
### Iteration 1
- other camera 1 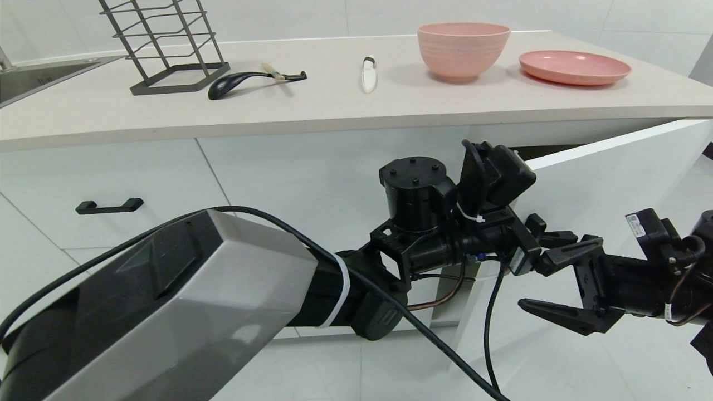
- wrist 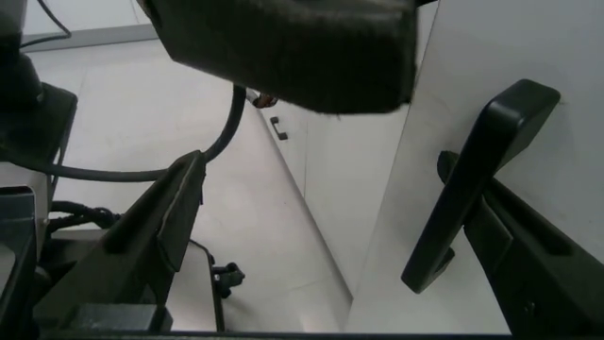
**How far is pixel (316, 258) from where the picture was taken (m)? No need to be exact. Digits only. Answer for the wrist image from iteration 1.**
0.81

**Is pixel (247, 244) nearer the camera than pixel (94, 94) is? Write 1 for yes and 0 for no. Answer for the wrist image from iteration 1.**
1


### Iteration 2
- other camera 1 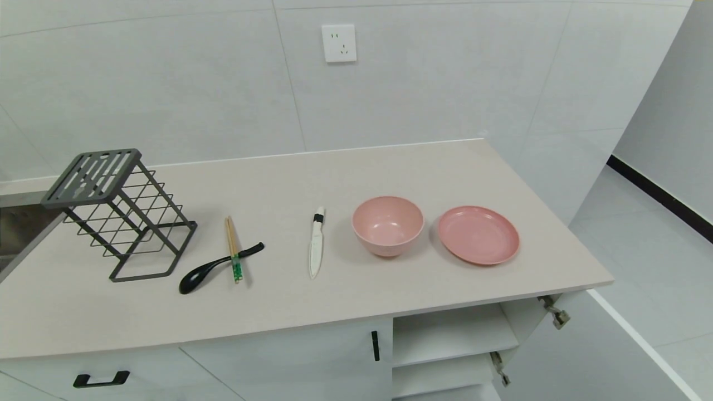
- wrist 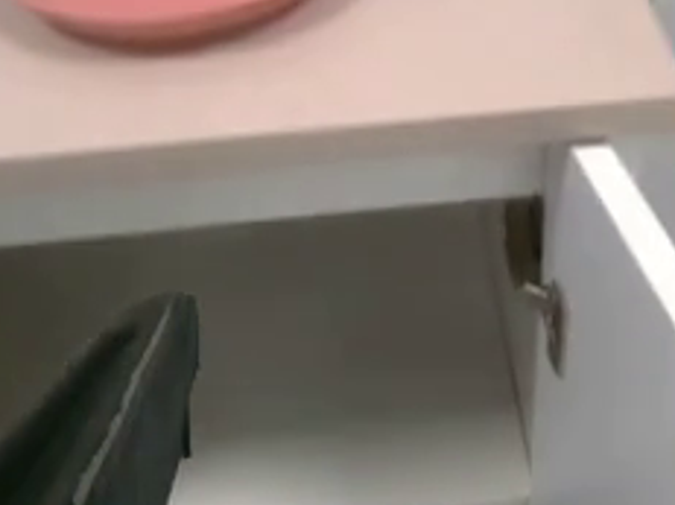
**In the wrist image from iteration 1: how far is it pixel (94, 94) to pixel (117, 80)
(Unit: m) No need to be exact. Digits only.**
0.14


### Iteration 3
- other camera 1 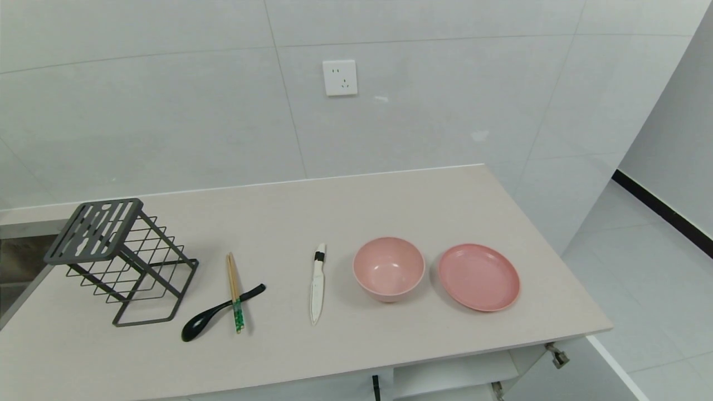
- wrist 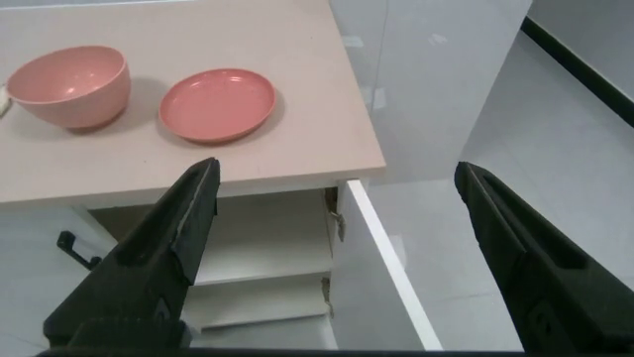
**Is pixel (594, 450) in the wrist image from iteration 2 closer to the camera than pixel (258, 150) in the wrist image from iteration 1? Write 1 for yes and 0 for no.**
1

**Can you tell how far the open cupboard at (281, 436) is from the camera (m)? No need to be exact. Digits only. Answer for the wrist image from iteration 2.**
0.73

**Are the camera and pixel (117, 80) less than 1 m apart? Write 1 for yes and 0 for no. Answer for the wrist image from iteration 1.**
0

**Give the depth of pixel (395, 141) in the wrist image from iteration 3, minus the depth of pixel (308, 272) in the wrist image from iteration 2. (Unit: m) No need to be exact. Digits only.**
0.41

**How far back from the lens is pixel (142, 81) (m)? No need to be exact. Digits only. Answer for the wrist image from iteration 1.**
1.50

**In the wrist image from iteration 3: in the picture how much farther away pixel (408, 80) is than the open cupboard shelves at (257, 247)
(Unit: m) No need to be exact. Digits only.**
0.29

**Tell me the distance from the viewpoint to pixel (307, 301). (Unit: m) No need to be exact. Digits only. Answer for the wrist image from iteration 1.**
0.73

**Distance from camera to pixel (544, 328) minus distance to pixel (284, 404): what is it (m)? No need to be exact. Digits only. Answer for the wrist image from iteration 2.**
-0.23

